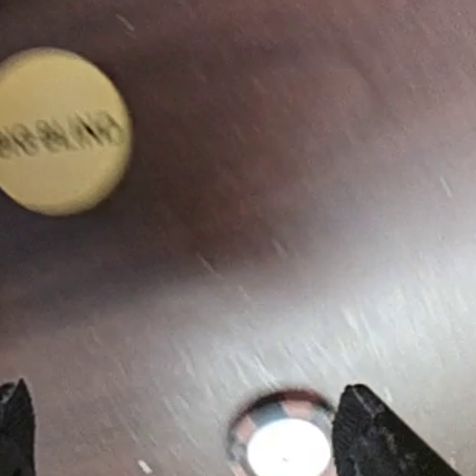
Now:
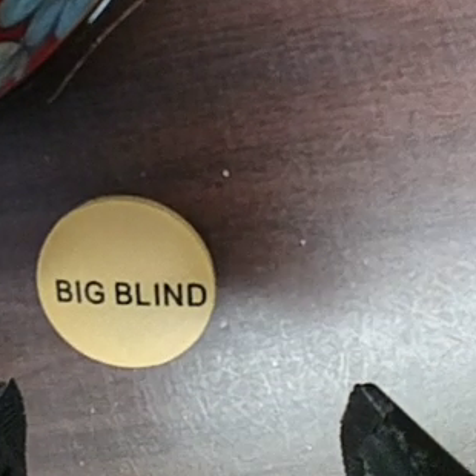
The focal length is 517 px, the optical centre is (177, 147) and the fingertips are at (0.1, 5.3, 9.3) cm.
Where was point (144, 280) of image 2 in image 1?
[69, 125]
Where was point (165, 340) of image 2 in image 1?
[91, 179]
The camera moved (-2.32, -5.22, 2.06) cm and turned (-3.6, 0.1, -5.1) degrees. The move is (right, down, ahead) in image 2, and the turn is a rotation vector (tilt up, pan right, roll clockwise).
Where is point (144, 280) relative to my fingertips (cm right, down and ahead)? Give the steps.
Match in image 1: (69, 125)
Lens distortion: small
Without the rotation = (69, 125) rotated by (3.6, -0.1, 5.1) degrees = (71, 83)
Disparity in y = 83 - 280 = -197 px
Pixels from centre = 83 - 147 = -64 px
Depth = (focal length * move down - pixels from centre * move ahead) / disparity = (517 * (-5.22) - (-64) * 2.06) / (-197) = (-2698.74 - (-131.84)) / (-197) = -2566.9 / (-197) = 13.0 cm
Right of the camera = (x - centre x) * depth / focal length = (144 - 177) * 13.0 / 517 = -0.8 cm
Down from the camera = (y - centre y) * depth / focal length = (280 - 147) * 13.0 / 517 = 3.3 cm
From the fingertips = (right, down, depth) - fingertips = (-0.8, 3.3, 13.0) - (0.1, 5.3, 9.3) = (-0.9, -2.0, 3.7) cm
Would closing now pinch that exact spot? no
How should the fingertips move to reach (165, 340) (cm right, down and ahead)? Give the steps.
Match in image 1: (91, 179)
Lens distortion: noticeable, but triangulation still works here
Without the rotation = (91, 179) rotated by (3.6, -0.1, 5.1) degrees = (89, 139)
Disparity in y = 139 - 340 = -201 px
Pixels from centre = 139 - 147 = -8 px
Depth = (focal length * move down - pixels from centre * move ahead) / disparity = (517 * (-5.22) - (-8) * 2.06) / (-201) = (-2698.74 - (-16.48)) / (-201) = -2682.26 / (-201) = 13.3 cm
Right of the camera: about -0.3 cm
Down from the camera: about 5.2 cm
From the fingertips = (right, down, depth) - fingertips = (-0.3, 5.2, 13.3) - (0.1, 5.3, 9.3) = (-0.4, -0.1, 4.0) cm
Would closing now pinch that exact spot? no
